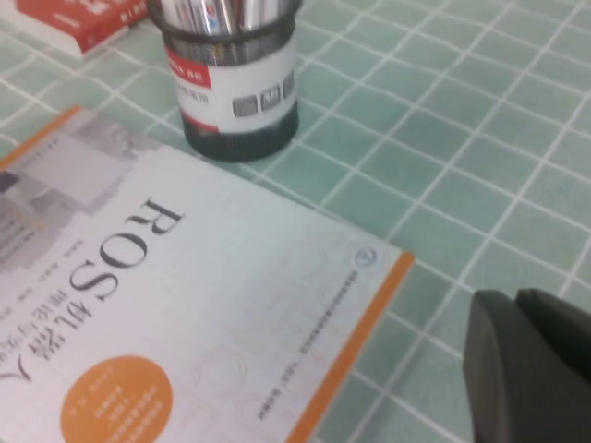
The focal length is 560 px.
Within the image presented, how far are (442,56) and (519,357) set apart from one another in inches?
16.11

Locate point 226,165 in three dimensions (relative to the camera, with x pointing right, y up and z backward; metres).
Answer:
(-0.042, 0.042, -0.379)

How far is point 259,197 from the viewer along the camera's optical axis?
353 millimetres

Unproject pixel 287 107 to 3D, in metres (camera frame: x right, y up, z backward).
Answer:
(0.000, 0.080, -0.370)

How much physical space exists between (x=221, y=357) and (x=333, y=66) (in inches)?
10.41

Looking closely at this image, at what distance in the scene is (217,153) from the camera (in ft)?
1.218

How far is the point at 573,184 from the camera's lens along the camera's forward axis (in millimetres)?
364

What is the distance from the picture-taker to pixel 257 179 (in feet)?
1.223

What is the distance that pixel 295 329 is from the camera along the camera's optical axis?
291 mm

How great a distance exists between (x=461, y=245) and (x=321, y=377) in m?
0.121

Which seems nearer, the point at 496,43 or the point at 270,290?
the point at 270,290

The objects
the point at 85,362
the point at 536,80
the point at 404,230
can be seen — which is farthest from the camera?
the point at 536,80

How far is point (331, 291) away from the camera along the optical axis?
0.303 m

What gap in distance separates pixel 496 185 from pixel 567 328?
0.944 feet

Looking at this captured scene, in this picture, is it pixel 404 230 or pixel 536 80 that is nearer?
pixel 404 230

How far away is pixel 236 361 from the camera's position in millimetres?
285

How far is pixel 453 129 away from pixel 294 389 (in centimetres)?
22.6

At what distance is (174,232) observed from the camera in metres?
0.332

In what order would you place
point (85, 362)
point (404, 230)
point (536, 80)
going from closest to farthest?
point (85, 362)
point (404, 230)
point (536, 80)

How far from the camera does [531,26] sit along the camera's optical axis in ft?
1.562

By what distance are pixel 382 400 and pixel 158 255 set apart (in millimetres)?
148

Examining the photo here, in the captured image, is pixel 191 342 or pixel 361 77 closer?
pixel 191 342

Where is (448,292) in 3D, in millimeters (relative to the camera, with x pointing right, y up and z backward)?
(90, -36, -315)
